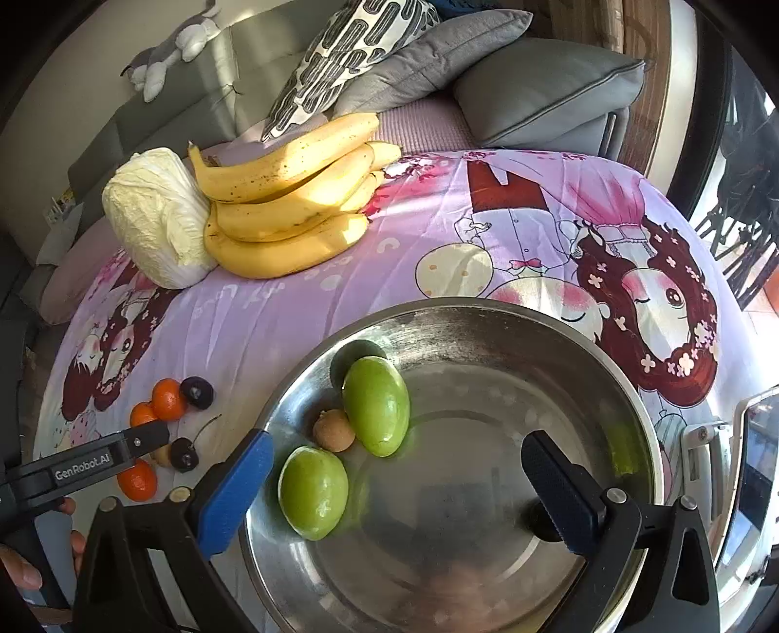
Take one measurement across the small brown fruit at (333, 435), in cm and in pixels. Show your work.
Physical size ~ 2.6 cm
Edge pixels: (323, 411), (341, 451)
Size in the image = sqrt((341 - 323)**2 + (451 - 411)**2) = 44 px
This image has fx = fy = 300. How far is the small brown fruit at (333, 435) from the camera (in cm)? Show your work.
Distance from the camera = focal length * physical size / size in the image = 300 * 2.6 / 44 = 17.7 cm
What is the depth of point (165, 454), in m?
0.18
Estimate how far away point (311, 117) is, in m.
0.45
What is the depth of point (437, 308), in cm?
17.6
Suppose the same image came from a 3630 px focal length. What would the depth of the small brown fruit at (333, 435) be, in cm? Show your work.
Distance from the camera = focal length * physical size / size in the image = 3630 * 2.6 / 44 = 214.5 cm
